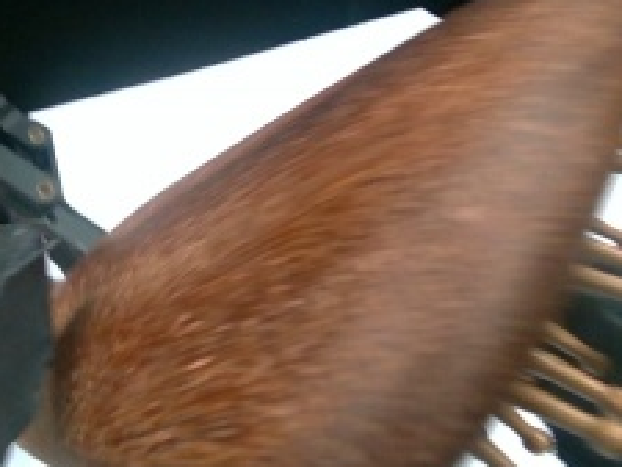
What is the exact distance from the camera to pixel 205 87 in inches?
18.23

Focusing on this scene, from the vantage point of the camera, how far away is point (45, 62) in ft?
3.076

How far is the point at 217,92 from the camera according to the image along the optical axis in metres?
0.459

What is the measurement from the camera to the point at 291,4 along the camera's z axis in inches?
45.05

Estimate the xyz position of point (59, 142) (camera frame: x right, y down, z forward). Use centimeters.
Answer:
(-18.0, -6.5, 40.7)

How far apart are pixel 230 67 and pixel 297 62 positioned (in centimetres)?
5.5

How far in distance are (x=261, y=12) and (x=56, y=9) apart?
1.264 feet

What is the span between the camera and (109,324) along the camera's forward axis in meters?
0.091

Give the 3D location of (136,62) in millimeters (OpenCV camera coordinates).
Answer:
(-312, -307, 1034)

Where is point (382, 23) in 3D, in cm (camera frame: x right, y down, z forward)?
(6.2, -18.7, 54.5)

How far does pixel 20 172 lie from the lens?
176 millimetres

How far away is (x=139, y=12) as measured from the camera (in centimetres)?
97.7

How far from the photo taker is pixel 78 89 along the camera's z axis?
1008mm

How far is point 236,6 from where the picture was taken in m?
1.078
